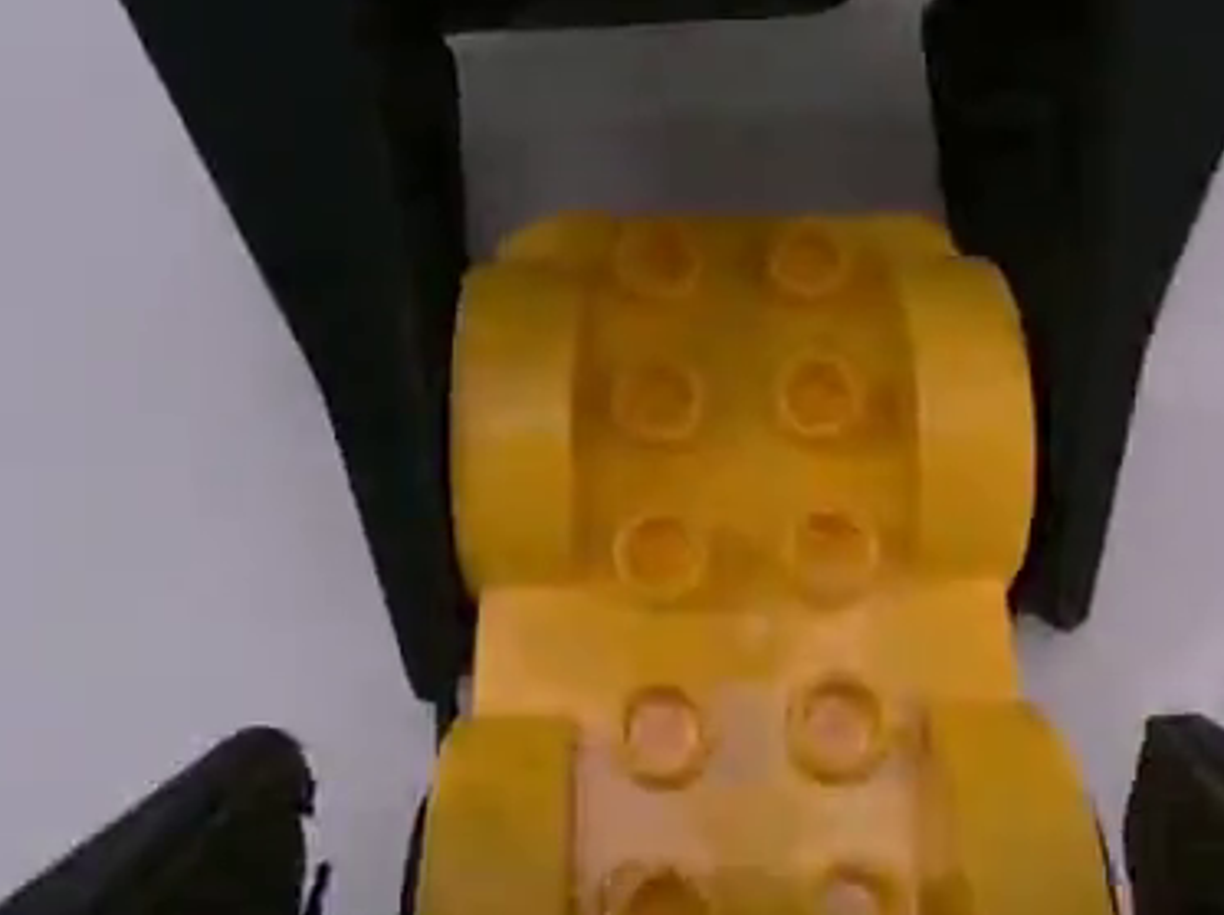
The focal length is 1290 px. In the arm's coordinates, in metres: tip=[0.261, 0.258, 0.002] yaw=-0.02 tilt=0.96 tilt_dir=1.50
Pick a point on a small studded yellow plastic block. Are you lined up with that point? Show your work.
Small studded yellow plastic block: at (762, 841)
Where the gripper would land if lowered vertically: (715, 831)
Offset right in the picture ≈ 0.004 m
Offset up in the picture ≈ -0.001 m
Picture right, in the arm's axes = (cos(yaw), sin(yaw)) = (cos(-0.02), sin(-0.02)) = (1.000, -0.020)
Picture up, in the arm's axes = (-sin(yaw), cos(yaw)) = (0.020, 1.000)
Move = offset right × picture right + offset up × picture up = 0.004 × (1.000, -0.020) + (-0.001) × (0.020, 1.000) = (0.004, -0.001) m
Target = tip + move = (0.261, 0.258) + (0.004, -0.001) = (0.265, 0.257) m
Length of the move = √(0.004² + (-0.001)²) = 0.004 m
Lined up (within 0.02 m)? 0.004 < 0.02, so yes
